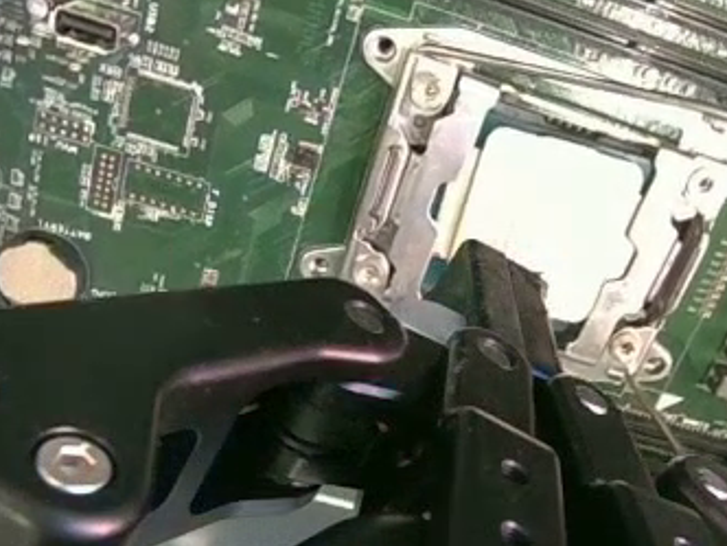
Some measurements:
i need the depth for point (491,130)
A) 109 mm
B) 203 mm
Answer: B)
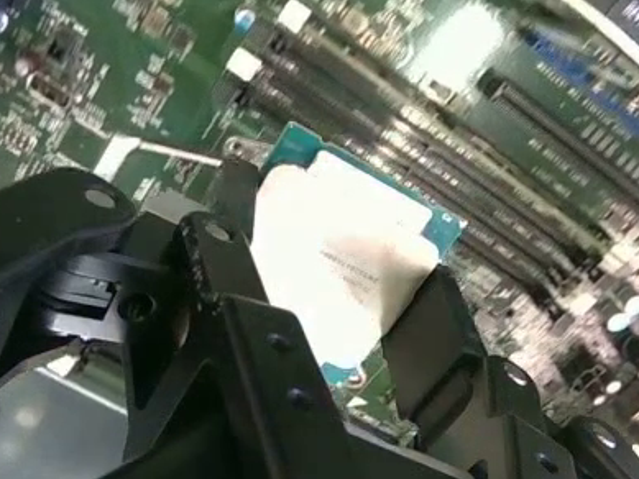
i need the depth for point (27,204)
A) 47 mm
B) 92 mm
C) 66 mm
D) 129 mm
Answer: B)
